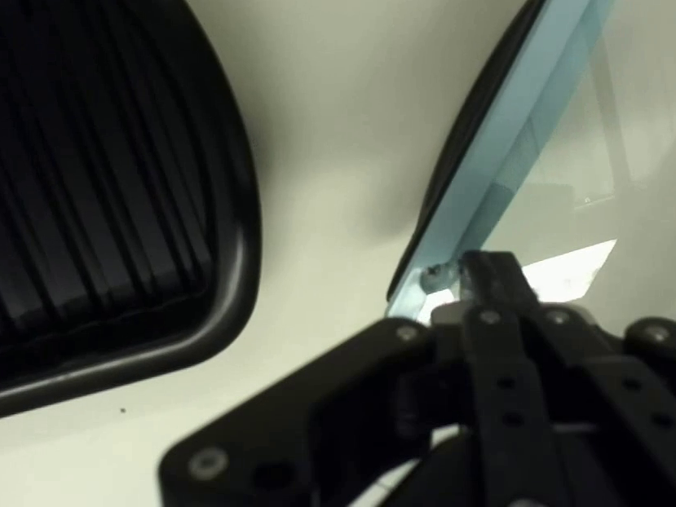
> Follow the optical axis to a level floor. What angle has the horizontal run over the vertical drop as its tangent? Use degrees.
18
